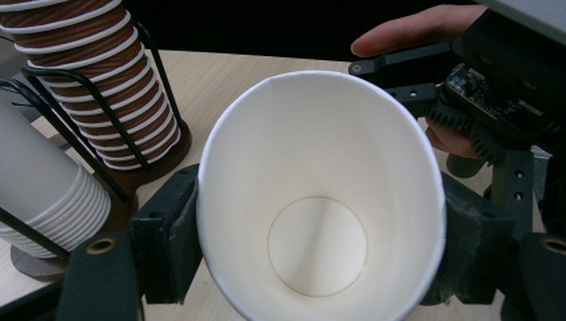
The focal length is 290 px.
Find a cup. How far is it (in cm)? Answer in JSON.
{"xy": [321, 201], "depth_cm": 12.8}
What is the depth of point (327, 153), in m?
0.098
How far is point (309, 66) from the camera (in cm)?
42.7
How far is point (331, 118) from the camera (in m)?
0.088
